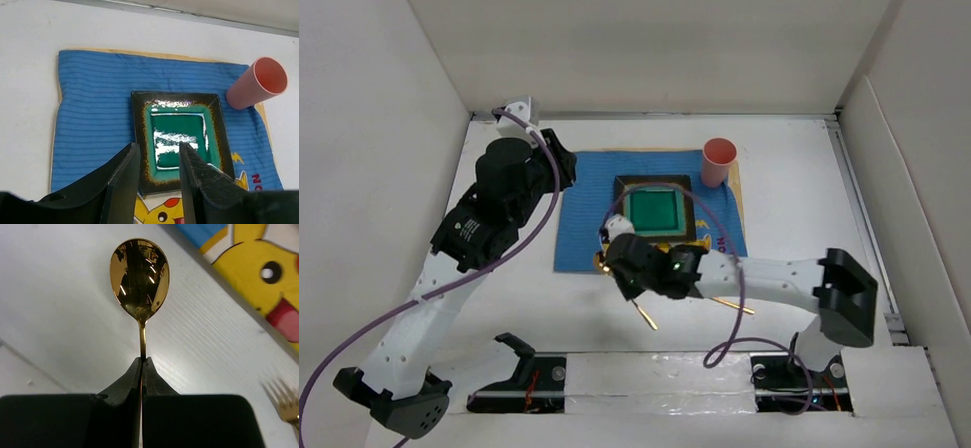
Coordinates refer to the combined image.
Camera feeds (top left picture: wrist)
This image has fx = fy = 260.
Next, the distance between the spot at pixel (201,30) and the plate @ (179,139). Give it in m.
about 0.316 m
Give me the depth of the plate @ (179,139). Give it in m.
about 0.543 m
is the spot at pixel (122,13) nearer to camera compared to the spot at pixel (151,184)
Answer yes or no.
no
Say the depth of the spot at pixel (105,131). Give it in m.
about 0.511 m
Is it the spot at pixel (13,162) or the spot at pixel (201,30) that's closer to the camera?
the spot at pixel (13,162)
How far does the spot at pixel (105,131) sit from the spot at pixel (58,102)? Give it in m.
about 0.106 m
